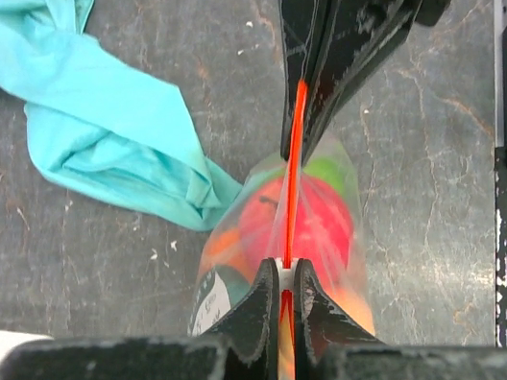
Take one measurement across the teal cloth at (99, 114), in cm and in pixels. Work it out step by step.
Actual size ≈ 16.6 cm
Edges: (38, 168), (145, 75)
Size in pixels = √((145 − 38)² + (168 − 75)²) = 142 px
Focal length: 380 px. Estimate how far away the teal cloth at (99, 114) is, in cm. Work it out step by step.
Depth = focal length × actual size ÷ size in pixels = 380 × 16.6 ÷ 142 = 44.4 cm
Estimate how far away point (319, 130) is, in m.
0.16
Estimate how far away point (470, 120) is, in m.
0.45
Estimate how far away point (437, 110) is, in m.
0.45
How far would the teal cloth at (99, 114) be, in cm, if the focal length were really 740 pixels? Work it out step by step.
Depth = focal length × actual size ÷ size in pixels = 740 × 16.6 ÷ 142 = 86.5 cm
